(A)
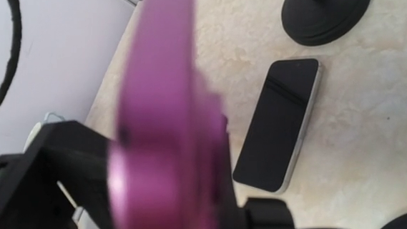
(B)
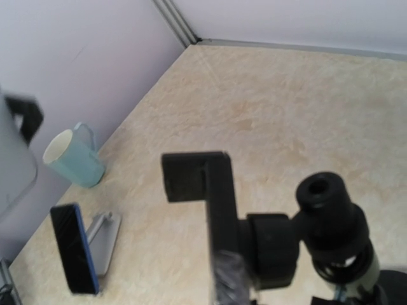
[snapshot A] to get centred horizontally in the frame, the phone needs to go left.
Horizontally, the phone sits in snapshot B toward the left.
